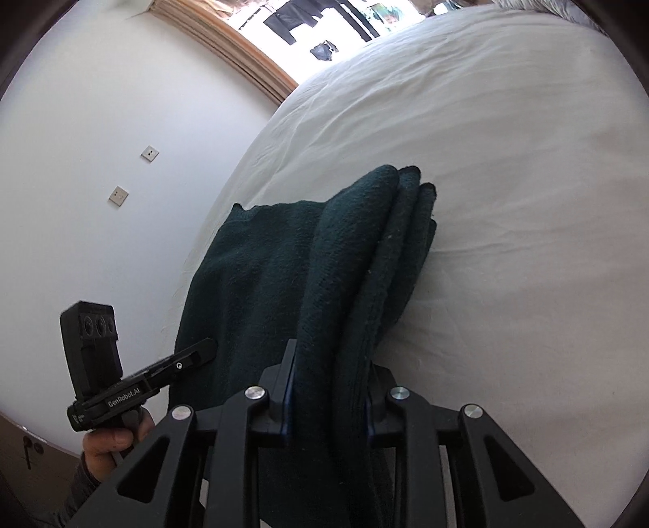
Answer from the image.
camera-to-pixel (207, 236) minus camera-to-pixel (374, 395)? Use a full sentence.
The offset in depth of pixel (207, 236) relative to pixel (374, 395) is 46.7 cm.
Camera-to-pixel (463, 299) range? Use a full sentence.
Pixel (463, 299) appears at a camera distance of 13.8 cm.
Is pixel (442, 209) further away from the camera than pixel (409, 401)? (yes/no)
Yes.
